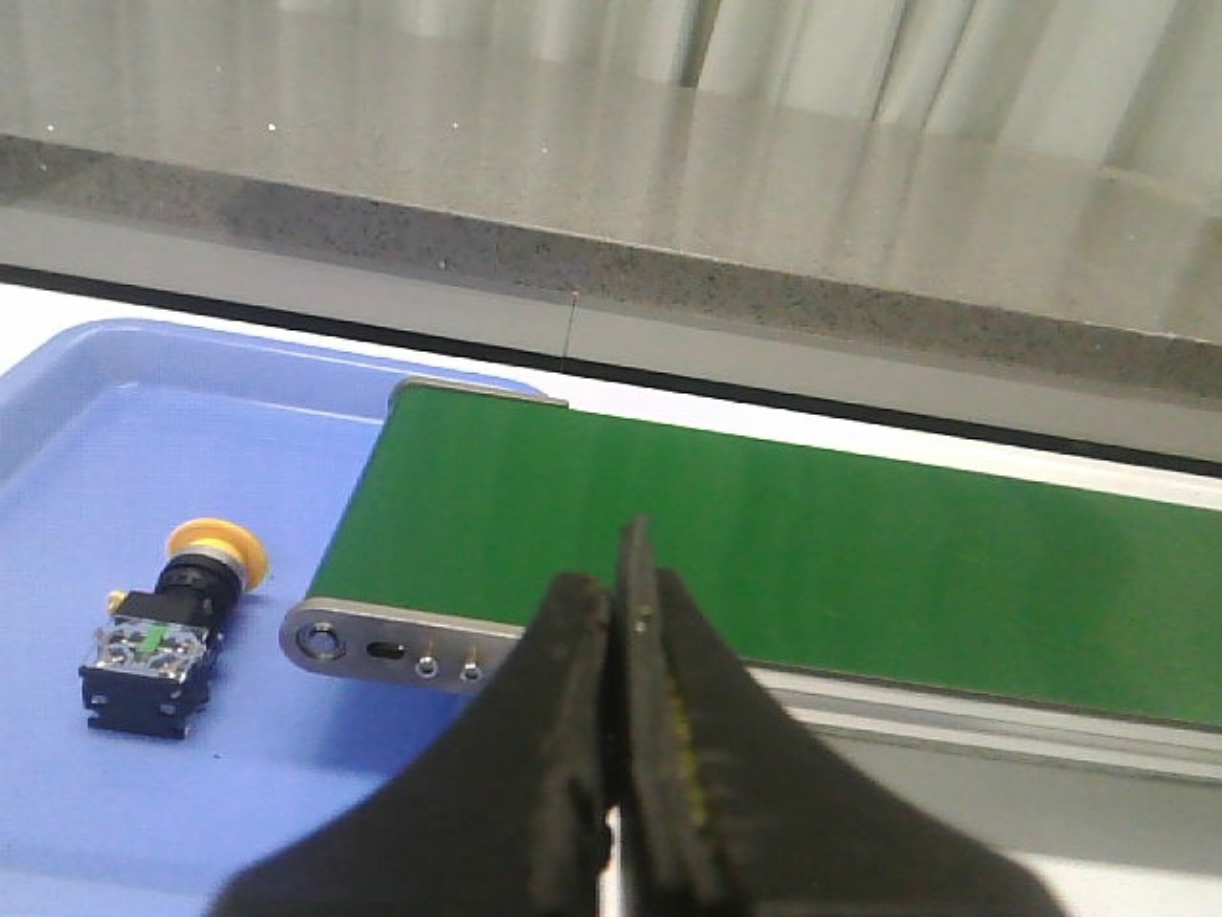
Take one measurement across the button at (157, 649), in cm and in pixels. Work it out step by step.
Physical size: about 8.2 cm
Endpoints: (120, 730), (219, 519)
Size in pixels = sqrt((219 - 120)^2 + (730 - 519)^2) = 233 px
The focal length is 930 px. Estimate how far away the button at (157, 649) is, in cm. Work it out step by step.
Distance from the camera = focal length * physical size / size in pixels = 930 * 8.2 / 233 = 32.7 cm
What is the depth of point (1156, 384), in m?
0.608
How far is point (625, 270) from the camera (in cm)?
57.7
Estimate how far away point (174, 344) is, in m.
0.498
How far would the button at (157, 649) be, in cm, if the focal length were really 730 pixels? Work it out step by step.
Distance from the camera = focal length * physical size / size in pixels = 730 * 8.2 / 233 = 25.7 cm
